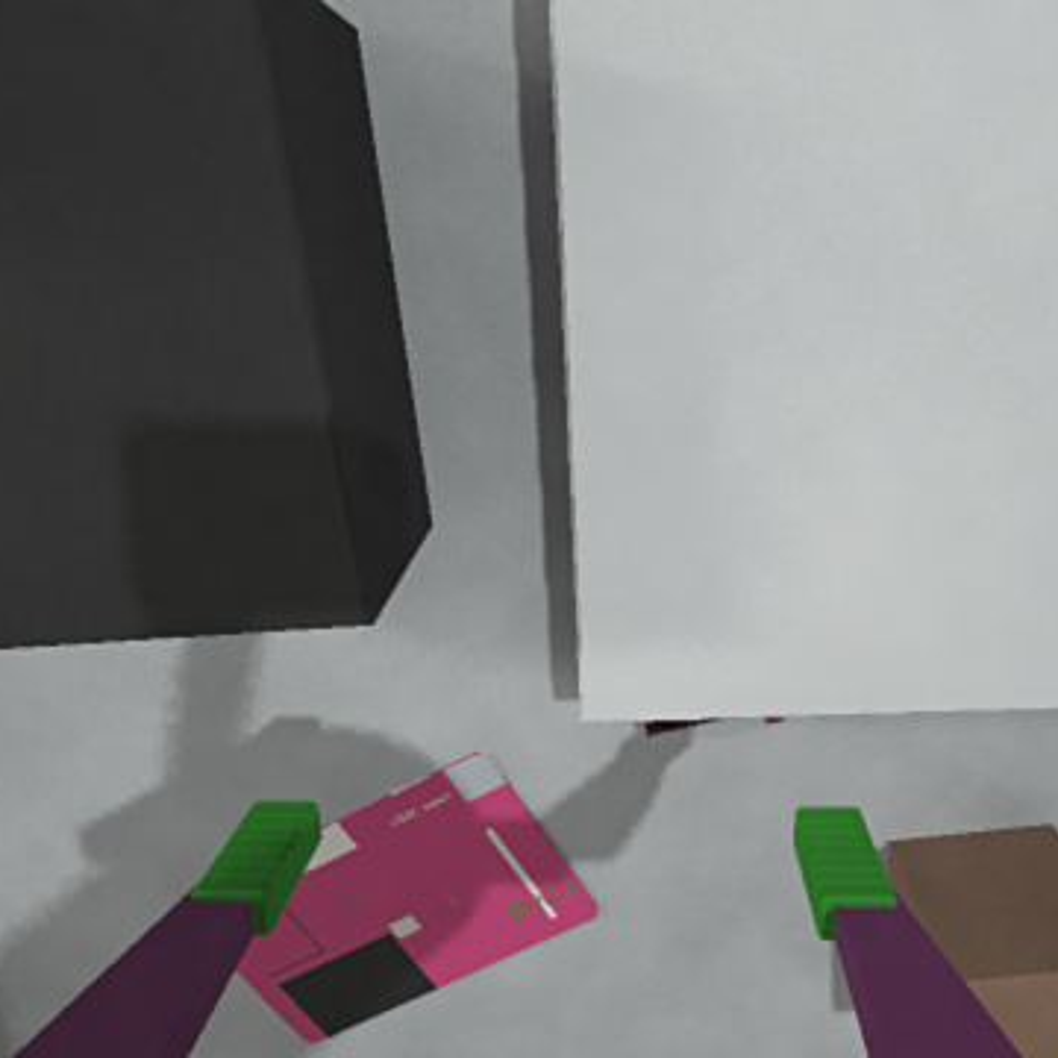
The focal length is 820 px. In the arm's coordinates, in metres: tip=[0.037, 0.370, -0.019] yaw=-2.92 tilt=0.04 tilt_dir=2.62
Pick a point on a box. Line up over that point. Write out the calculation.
Box: pixel (865, 339)
Where the gripper would land: (573, 646)
Gap right in the image ≈ 0.048 m
Gap up in the image ≈ 0.067 m
Image right, in the arm's axes = (cos(yaw), sin(yaw)) = (cos(-2.92), sin(-2.92)) = (-0.976, -0.220)
Image up, in the arm's axes = (-sin(yaw), cos(yaw)) = (0.220, -0.976)
Move = gap right × image right + gap up × image up = 0.048 × (-0.976, -0.220) + 0.067 × (0.220, -0.976) = (-0.032, -0.076) m
Target = tip + move = (0.037, 0.370) + (-0.032, -0.076) = (0.005, 0.294) m
Length of the move = √((-0.032)² + (-0.076)²) = 0.082 m
Already lined up (within 0.02 m)? 0.082 ≥ 0.02, so no
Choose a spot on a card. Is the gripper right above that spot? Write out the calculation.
Card: pixel (412, 900)
Where the gripper would land: (573, 646)
Gap right in the image ≈ -0.039 m
Gap up in the image ≈ -0.067 m
Image right, in the arm's axes = (cos(yaw), sin(yaw)) = (cos(-2.92), sin(-2.92)) = (-0.976, -0.220)
Image up, in the arm's axes = (-sin(yaw), cos(yaw)) = (0.220, -0.976)
Move = gap right × image right + gap up × image up = -0.039 × (-0.976, -0.220) + (-0.067) × (0.220, -0.976) = (0.023, 0.074) m
Target = tip + move = (0.037, 0.370) + (0.023, 0.074) = (0.060, 0.444) m
Length of the move = √(0.023² + 0.074²) = 0.077 m
Lined up (within 0.02 m)? 0.077 ≥ 0.02, so no
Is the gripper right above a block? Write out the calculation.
Block: pixel (1030, 938)
Where the gripper would land: (573, 646)
Gap right in the image ≈ 0.091 m
Gap up in the image ≈ -0.049 m
Image right, in the arm's axes = (cos(yaw), sin(yaw)) = (cos(-2.92), sin(-2.92)) = (-0.976, -0.220)
Image up, in the arm's axes = (-sin(yaw), cos(yaw)) = (0.220, -0.976)
Move = gap right × image right + gap up × image up = 0.091 × (-0.976, -0.220) + (-0.049) × (0.220, -0.976) = (-0.100, 0.028) m
Target = tip + move = (0.037, 0.370) + (-0.100, 0.028) = (-0.063, 0.398) m
Length of the move = √((-0.100)² + 0.028²) = 0.104 m
Lined up (within 0.02 m)? 0.104 ≥ 0.02, so no
